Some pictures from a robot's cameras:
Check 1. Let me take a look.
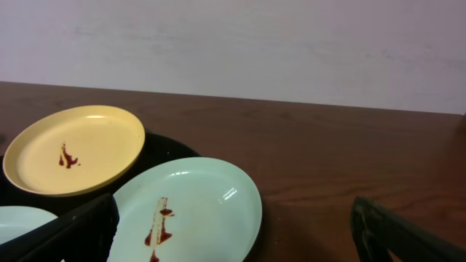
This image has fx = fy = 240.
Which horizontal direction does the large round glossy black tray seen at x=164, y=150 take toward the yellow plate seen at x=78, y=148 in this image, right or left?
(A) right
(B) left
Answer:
B
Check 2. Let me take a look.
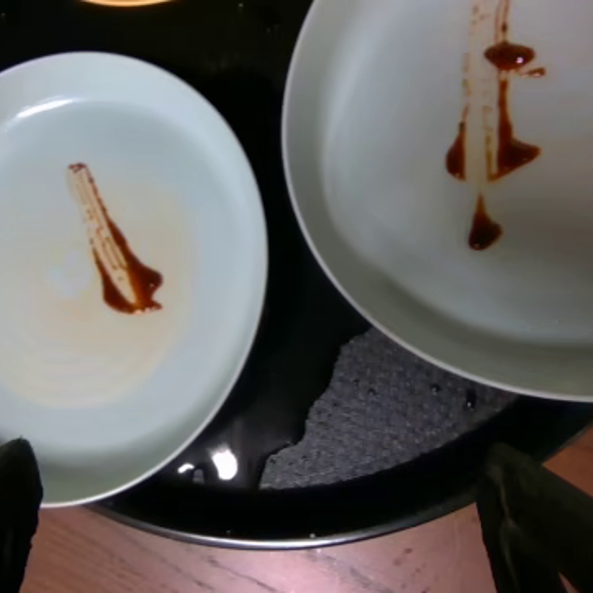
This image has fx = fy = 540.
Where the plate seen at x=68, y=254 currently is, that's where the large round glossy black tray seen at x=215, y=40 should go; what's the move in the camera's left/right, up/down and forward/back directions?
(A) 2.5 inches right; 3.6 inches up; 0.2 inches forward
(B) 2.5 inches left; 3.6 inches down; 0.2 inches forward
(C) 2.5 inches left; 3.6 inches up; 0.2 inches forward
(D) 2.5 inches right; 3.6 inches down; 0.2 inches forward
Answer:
B
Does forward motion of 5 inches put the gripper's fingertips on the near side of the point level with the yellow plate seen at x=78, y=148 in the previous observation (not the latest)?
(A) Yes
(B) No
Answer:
A
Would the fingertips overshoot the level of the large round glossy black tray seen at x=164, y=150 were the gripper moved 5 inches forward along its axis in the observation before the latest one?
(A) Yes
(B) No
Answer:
B
